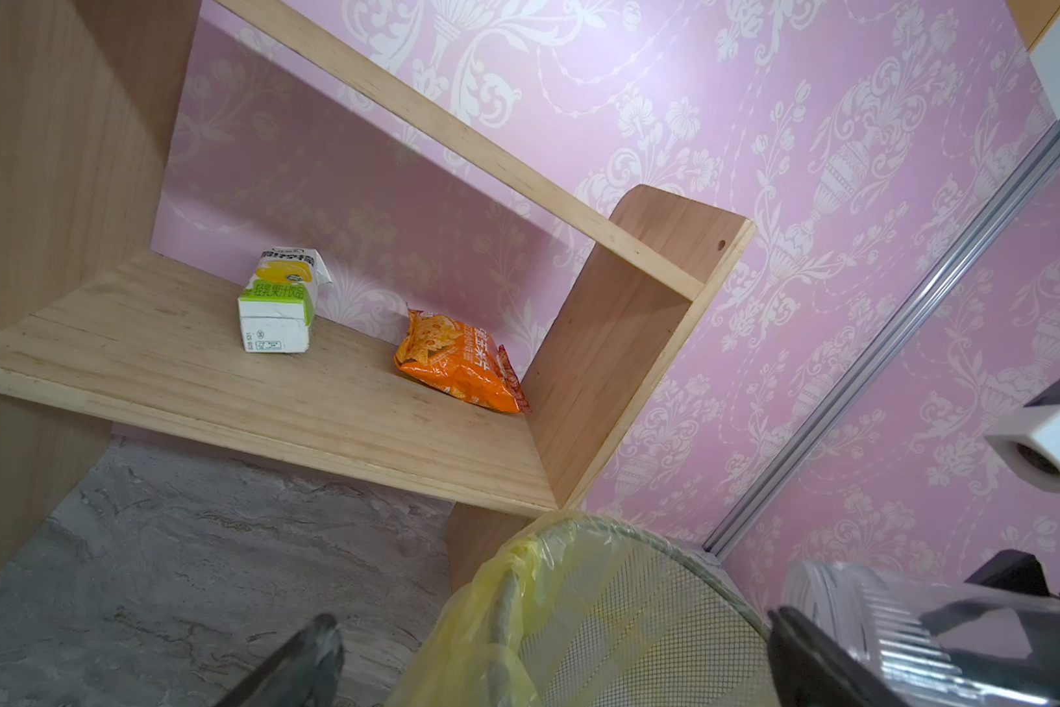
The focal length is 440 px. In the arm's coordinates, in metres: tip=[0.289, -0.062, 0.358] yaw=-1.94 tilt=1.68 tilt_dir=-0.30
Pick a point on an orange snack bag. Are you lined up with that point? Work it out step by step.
Orange snack bag: at (447, 352)
Spot straight below the gripper: below the picture
Gap right in the picture ~ -0.075 m
Gap up in the picture ~ 0.341 m
Picture right, in the arm's axes = (cos(yaw), sin(yaw)) = (cos(-1.94), sin(-1.94)) = (-0.361, -0.933)
Picture up, in the arm's axes = (-sin(yaw), cos(yaw)) = (0.933, -0.361)
Move = gap right * picture right + gap up * picture up = -0.075 * (-0.361, -0.933) + 0.341 * (0.933, -0.361) = (0.345, -0.053) m
Target = tip + move = (0.289, -0.062) + (0.345, -0.053) = (0.634, -0.115) m
Length of the move = sqrt(0.345**2 + (-0.053)**2) = 0.349 m
Lined up (within 0.02 m)? 0.349 >= 0.02, so no
